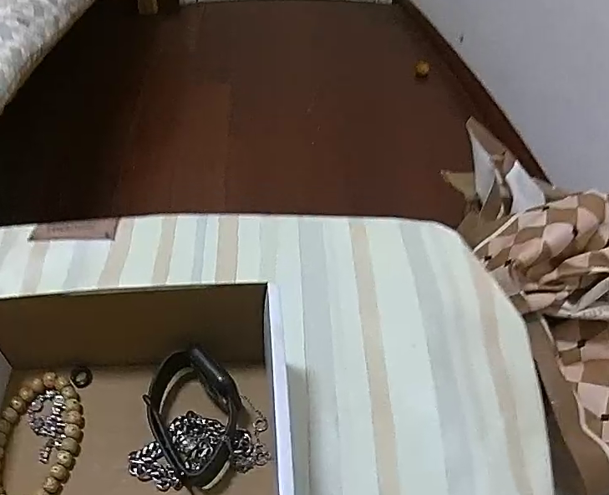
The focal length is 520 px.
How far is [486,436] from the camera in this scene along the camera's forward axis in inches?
10.83

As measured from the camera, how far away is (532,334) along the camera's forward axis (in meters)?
0.60

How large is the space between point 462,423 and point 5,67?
2.576 ft

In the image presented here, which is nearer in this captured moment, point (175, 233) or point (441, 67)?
point (175, 233)

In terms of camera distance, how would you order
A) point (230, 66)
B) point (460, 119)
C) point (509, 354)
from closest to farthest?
point (509, 354), point (460, 119), point (230, 66)

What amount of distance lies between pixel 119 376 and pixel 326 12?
2057mm

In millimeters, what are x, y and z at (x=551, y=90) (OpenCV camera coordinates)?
(574, -394, 1079)

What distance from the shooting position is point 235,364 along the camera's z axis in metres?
0.30

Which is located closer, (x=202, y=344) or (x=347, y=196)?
(x=202, y=344)

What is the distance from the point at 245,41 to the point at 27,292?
1.62m

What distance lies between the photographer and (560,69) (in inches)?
40.44

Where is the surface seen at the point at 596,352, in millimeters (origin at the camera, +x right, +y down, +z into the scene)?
(414, 125, 632)

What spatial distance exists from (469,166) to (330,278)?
1022 mm

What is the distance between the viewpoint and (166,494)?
0.24 meters

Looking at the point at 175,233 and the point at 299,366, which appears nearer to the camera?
the point at 299,366

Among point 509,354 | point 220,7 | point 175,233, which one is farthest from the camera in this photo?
point 220,7

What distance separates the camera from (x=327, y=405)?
285 millimetres

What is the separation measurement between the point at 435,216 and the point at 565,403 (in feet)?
2.06

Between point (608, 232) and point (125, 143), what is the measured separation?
3.603ft

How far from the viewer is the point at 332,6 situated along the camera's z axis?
6.864ft

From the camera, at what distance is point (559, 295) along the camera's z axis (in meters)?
0.63

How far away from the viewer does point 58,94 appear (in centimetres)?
147.2

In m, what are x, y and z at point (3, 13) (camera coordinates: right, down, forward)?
(-0.530, -0.469, 0.770)
